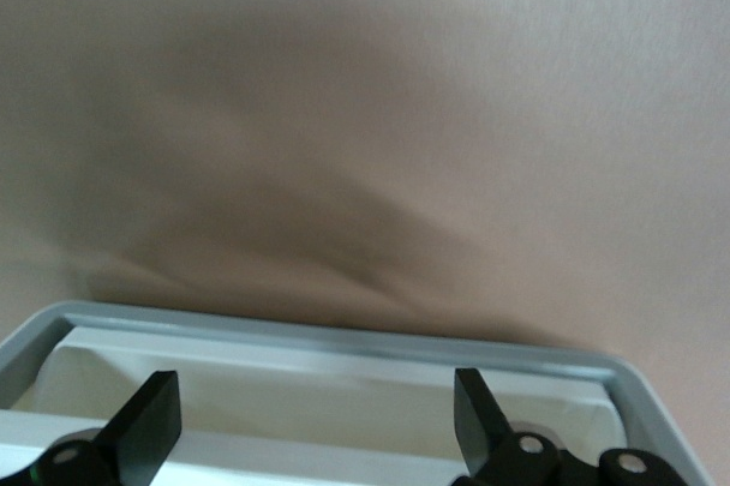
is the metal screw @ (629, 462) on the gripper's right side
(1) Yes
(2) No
1
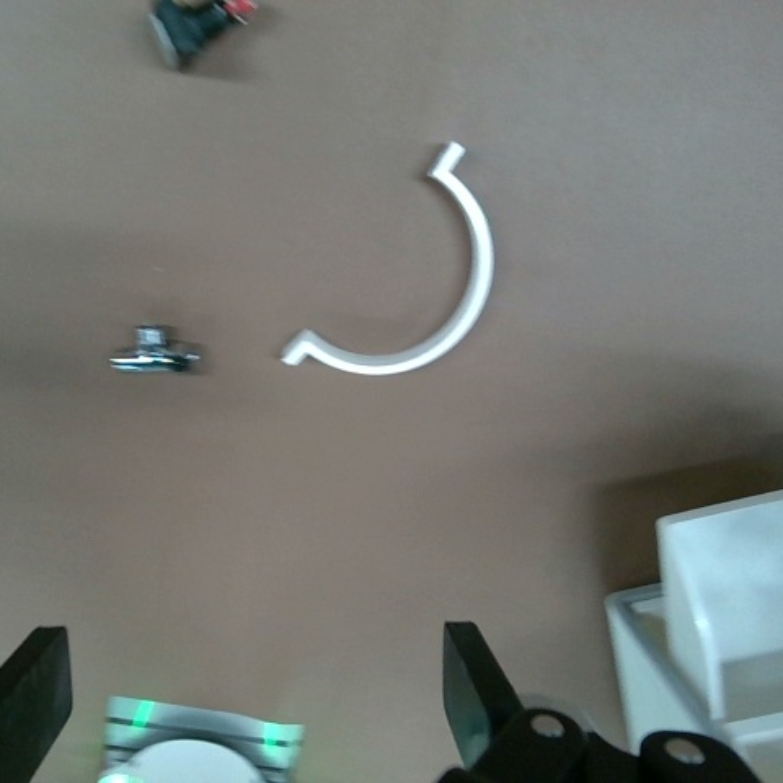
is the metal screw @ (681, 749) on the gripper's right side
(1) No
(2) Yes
2
